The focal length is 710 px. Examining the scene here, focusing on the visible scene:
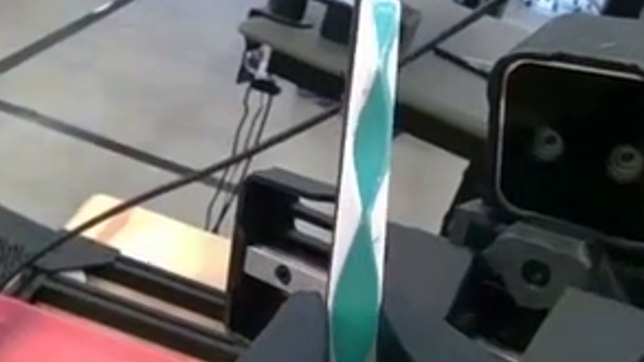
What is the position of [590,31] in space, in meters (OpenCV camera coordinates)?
(0.064, -0.036, 0.176)

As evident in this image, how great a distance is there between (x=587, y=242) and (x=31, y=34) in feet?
10.884

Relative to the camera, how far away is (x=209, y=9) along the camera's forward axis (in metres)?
4.082

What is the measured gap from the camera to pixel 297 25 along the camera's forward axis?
97.9cm

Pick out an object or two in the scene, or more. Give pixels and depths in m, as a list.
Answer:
- thin green-and-white striped stick (352, 229): 0.098 m

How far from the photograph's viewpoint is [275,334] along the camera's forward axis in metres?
0.088

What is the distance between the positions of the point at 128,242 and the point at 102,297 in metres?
0.105

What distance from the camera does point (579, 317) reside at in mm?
148

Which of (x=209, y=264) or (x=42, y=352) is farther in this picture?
(x=209, y=264)

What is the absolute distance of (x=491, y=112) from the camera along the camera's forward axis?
0.179m

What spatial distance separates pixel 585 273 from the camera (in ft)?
0.546

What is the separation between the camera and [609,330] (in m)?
0.144

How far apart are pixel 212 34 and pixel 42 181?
5.720 ft

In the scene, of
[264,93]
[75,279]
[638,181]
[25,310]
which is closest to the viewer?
[638,181]

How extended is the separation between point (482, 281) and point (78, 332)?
39.0 cm

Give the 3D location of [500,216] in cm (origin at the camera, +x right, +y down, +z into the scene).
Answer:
(4.6, 0.9, 18.8)

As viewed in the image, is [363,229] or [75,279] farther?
[75,279]

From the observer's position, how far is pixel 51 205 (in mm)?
2116
